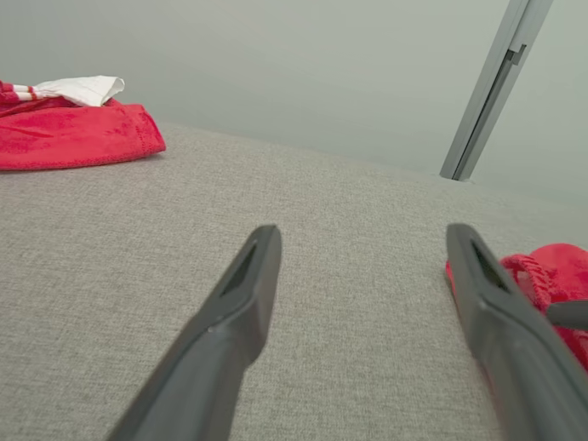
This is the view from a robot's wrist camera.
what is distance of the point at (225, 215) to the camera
31.3 centimeters.
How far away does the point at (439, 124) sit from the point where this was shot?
71.4 centimeters.
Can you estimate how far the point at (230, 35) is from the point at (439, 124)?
38.0 centimeters.
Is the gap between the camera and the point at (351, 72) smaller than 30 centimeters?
No.
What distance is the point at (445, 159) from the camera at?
75.4 centimeters.
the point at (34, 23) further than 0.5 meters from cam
Yes.
